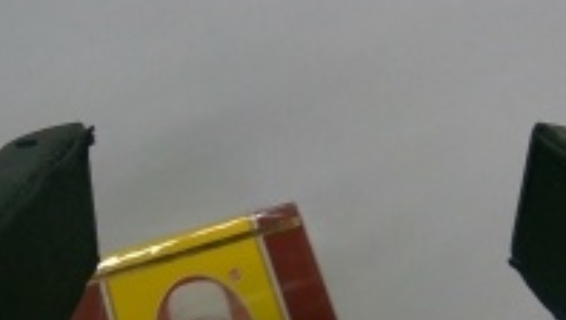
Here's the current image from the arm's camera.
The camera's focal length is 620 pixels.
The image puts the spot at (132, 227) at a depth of 16.1 cm.
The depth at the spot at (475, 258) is 17.3 cm.
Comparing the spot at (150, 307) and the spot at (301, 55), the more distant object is the spot at (301, 55).
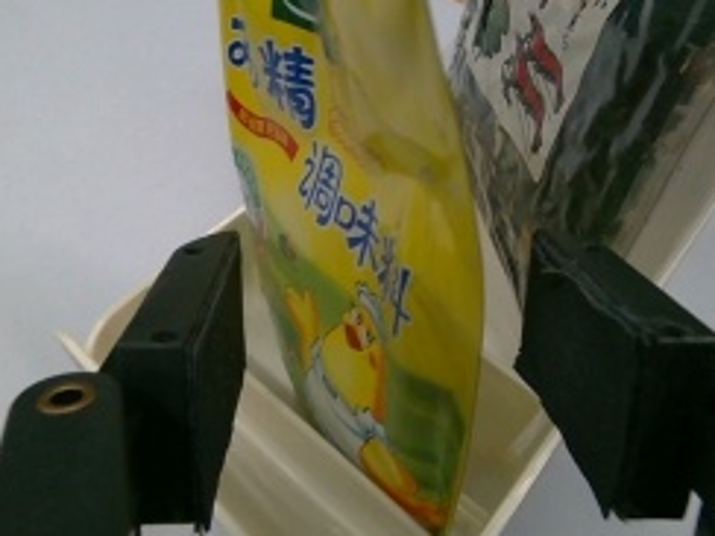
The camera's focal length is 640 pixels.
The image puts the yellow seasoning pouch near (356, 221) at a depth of 14.7 cm.
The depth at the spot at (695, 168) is 14.7 cm.
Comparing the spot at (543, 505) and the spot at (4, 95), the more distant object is the spot at (4, 95).
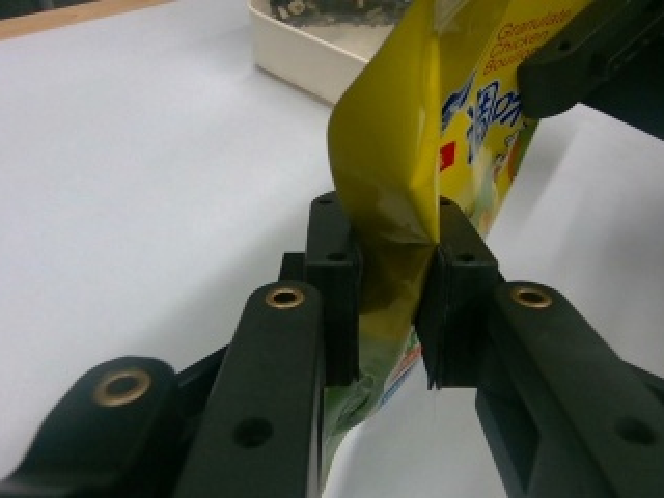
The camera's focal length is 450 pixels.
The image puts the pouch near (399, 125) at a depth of 7.7 cm.
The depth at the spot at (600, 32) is 10.7 cm.
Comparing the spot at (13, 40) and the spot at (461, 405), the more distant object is the spot at (13, 40).
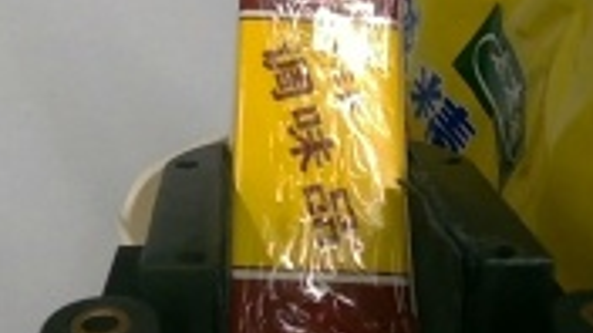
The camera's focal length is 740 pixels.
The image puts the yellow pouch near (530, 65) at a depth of 12.7 cm.
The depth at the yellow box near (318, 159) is 10.0 cm.
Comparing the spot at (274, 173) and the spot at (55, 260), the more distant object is the spot at (55, 260).
